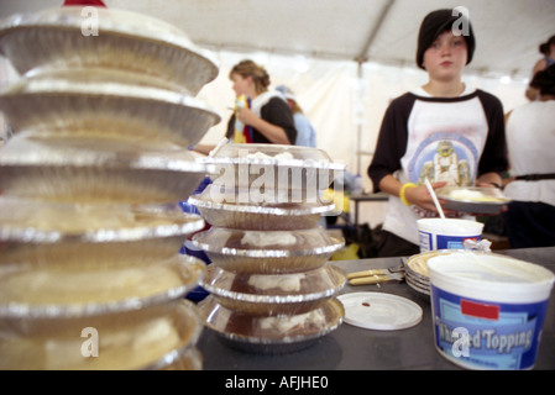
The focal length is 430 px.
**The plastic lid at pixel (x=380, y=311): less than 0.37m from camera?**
nope

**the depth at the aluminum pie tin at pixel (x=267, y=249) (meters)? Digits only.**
0.592

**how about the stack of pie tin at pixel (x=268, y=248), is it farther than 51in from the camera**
nope

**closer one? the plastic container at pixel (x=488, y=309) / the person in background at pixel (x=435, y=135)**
plastic container

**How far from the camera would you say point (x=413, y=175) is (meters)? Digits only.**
1.446

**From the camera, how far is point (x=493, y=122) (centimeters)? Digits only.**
144.2

